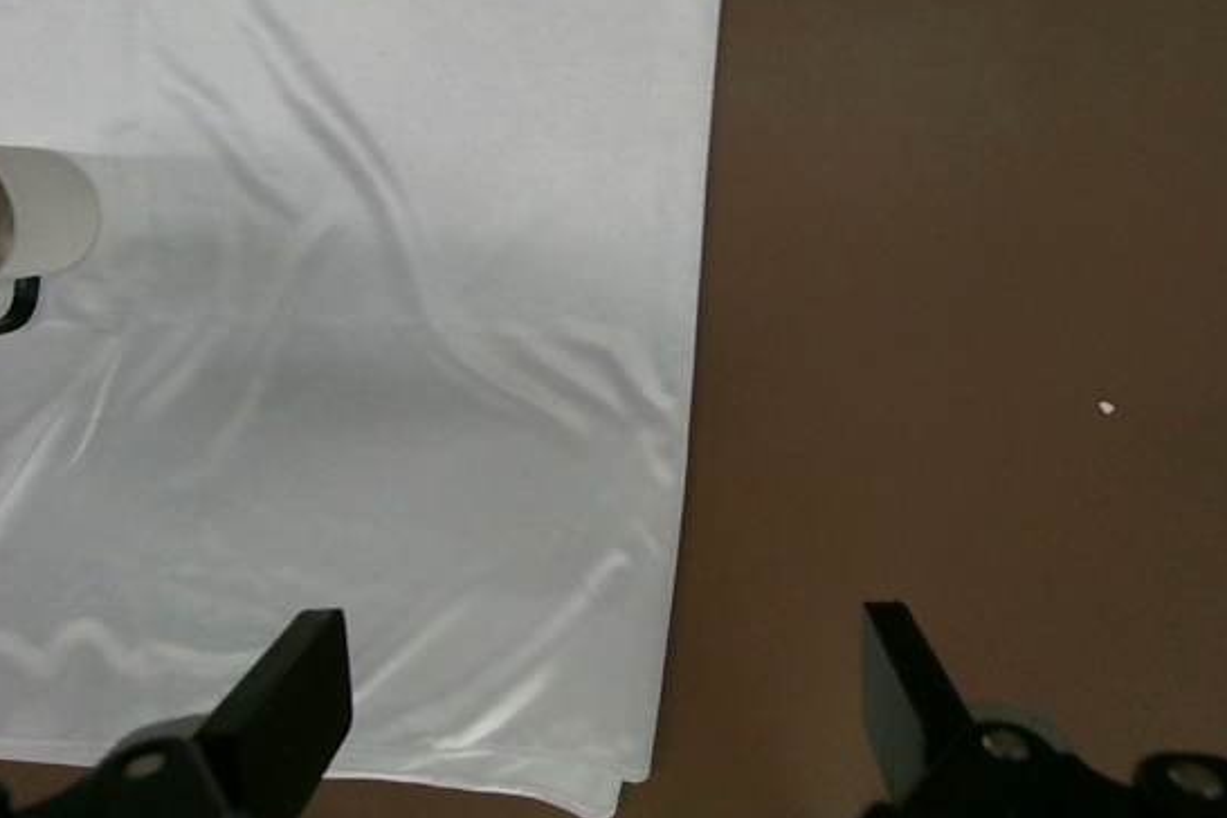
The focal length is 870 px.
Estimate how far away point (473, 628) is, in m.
0.65
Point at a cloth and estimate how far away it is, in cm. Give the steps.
Location: (374, 82)
Endpoints: (44, 284), (694, 334)
Span in pixels = sqrt((694 - 44)^2 + (334 - 284)^2) = 652 px
Physical span ≈ 46.4 cm
Depth = focal length * physical span / span in pixels = 870 * 46.4 / 652 = 61.9 cm
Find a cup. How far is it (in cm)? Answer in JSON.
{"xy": [19, 205], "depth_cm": 53.5}
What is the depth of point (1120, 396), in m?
0.62
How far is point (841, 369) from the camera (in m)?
0.62
